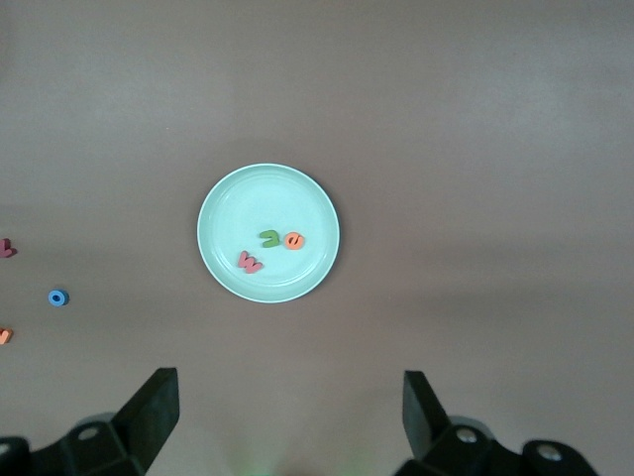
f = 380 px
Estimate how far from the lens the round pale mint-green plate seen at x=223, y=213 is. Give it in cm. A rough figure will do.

54 cm

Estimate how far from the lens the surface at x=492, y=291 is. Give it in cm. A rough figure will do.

57 cm

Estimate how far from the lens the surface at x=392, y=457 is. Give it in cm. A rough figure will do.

63 cm

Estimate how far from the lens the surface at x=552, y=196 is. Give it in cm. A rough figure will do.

54 cm

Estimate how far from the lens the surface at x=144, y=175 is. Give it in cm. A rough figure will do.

54 cm

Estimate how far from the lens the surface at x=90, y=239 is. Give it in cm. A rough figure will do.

56 cm

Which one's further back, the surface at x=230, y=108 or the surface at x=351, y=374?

The surface at x=351, y=374

